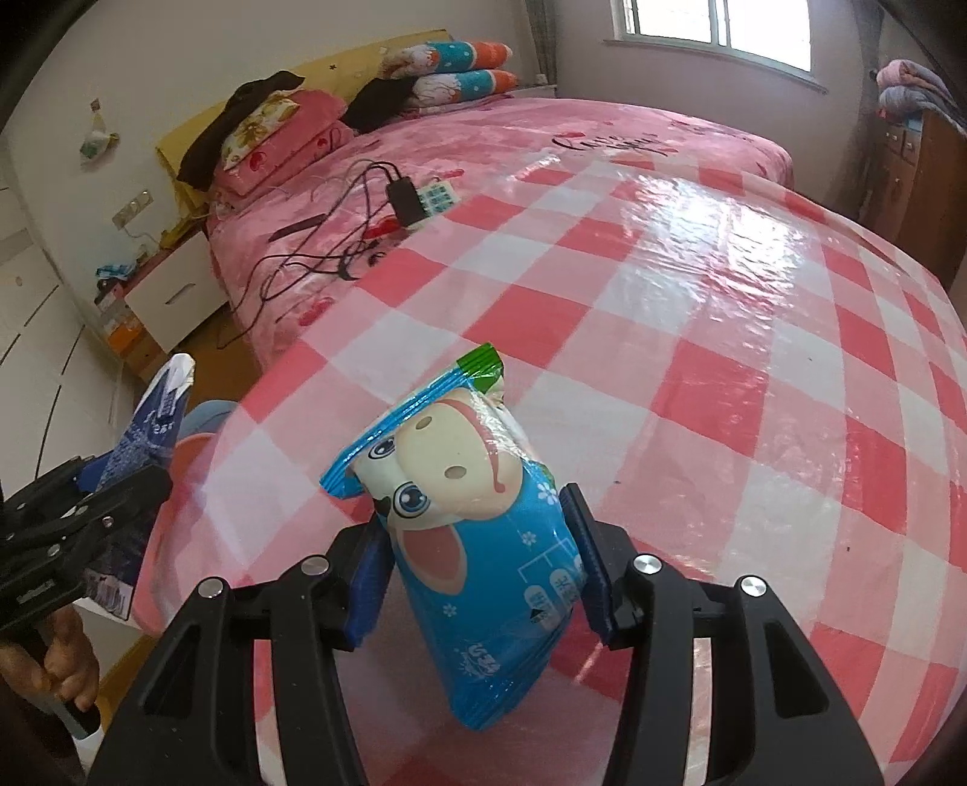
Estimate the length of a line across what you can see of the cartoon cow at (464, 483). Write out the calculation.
Physical size ≈ 4.2 cm
Edge pixels: (391, 536), (516, 446)
Size in the image = √((516 − 391)² + (536 − 446)²) = 154 px
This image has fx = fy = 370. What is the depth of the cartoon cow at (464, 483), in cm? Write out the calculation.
Distance = focal length × physical size / size in the image = 370 × 4.2 / 154 = 10.1 cm
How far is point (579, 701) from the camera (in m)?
0.093
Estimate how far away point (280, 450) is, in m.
0.176
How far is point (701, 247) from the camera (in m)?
0.236
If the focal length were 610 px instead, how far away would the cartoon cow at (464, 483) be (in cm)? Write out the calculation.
Distance = focal length × physical size / size in the image = 610 × 4.2 / 154 = 16.6 cm
